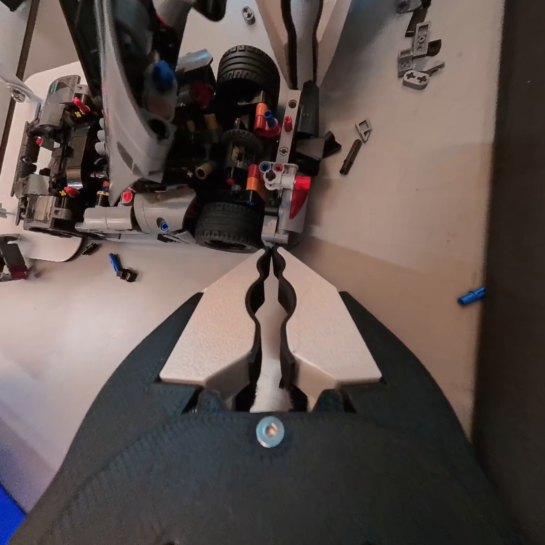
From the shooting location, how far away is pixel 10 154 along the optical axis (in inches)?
11.10

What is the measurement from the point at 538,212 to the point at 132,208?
0.219m

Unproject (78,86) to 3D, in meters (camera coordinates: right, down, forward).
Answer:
(-0.152, -0.146, 0.179)

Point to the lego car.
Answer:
[165, 165]

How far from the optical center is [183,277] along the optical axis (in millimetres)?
190

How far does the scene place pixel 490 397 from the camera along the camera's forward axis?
0.112m

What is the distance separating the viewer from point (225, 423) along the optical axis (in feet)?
0.165

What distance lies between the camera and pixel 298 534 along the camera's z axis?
0.037 metres

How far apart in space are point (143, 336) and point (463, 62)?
0.977 feet

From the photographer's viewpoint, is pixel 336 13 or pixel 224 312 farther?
pixel 336 13

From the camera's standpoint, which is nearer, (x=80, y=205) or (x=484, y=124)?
(x=484, y=124)

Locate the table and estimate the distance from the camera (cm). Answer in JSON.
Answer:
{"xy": [383, 236], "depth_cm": 14.5}

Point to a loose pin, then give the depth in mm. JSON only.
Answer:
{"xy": [471, 295], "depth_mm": 123}

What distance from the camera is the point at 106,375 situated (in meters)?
0.204

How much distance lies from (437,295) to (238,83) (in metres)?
0.178

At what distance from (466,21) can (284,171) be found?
0.149 metres

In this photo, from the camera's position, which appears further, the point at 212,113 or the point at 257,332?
the point at 212,113

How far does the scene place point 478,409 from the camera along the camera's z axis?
117 millimetres

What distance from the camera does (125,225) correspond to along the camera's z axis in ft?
0.484

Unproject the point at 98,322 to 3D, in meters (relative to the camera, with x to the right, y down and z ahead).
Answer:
(-0.162, 0.047, 0.213)
